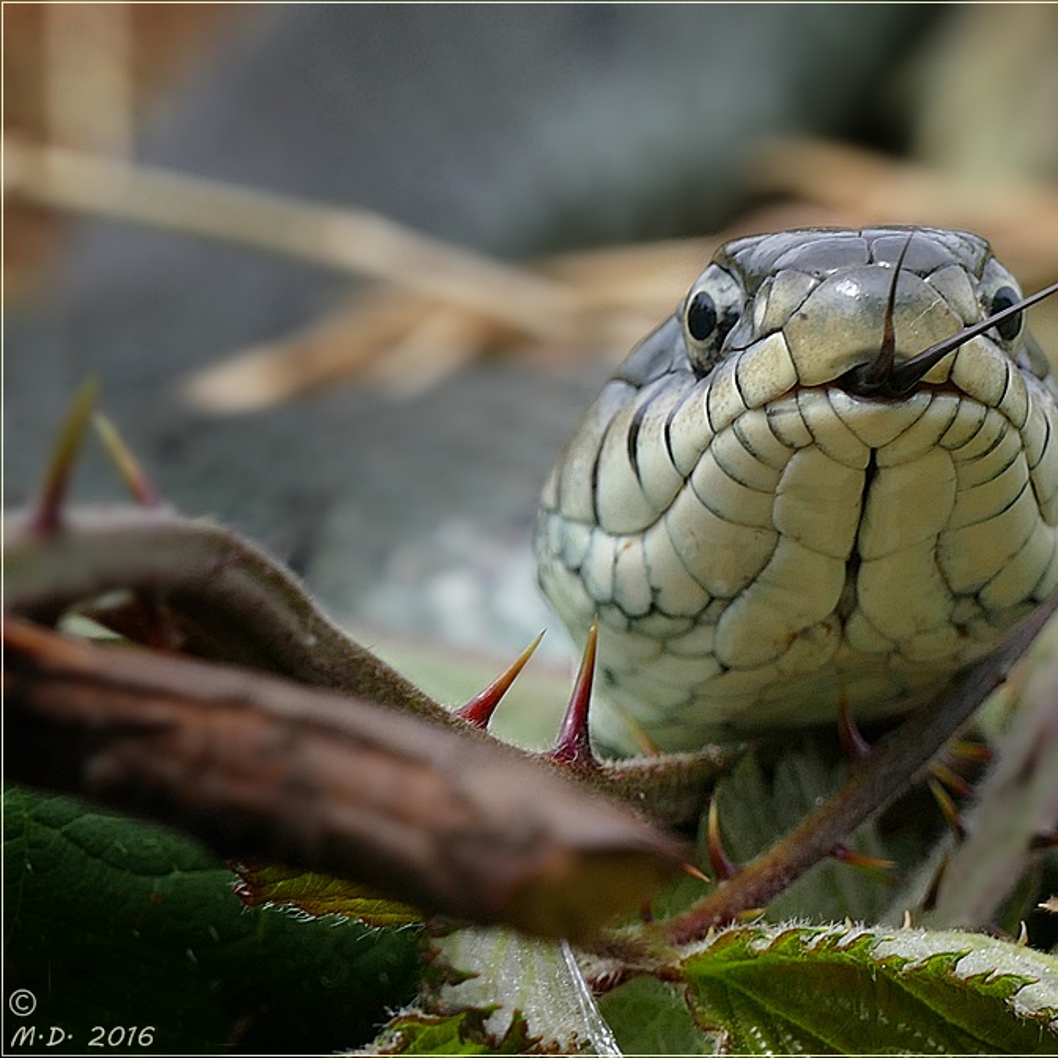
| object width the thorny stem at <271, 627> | 0.4cm |
